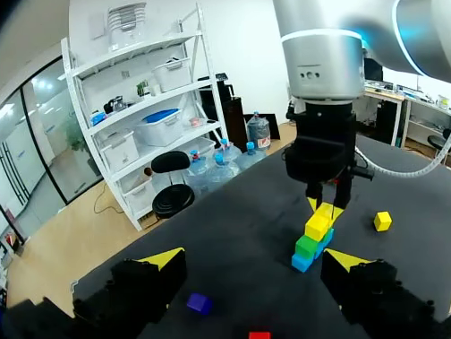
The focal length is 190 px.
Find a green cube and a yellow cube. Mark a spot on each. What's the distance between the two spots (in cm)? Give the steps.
Green cube: pixel (307, 247), depth ≈ 29.0 cm
Yellow cube: pixel (319, 225), depth ≈ 28.7 cm
Offset across the image ≈ 4.2 cm
Depth offset = 29.0 - 28.7 = 0.3 cm
Straight-line distance = √(offset across the image² + depth offset²) = √(4.2² + 0.3²) = 4.2 cm
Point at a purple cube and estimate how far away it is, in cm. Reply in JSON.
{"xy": [199, 303], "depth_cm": 25.5}
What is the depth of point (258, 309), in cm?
26.5
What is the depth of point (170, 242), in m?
0.404
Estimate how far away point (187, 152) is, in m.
1.757
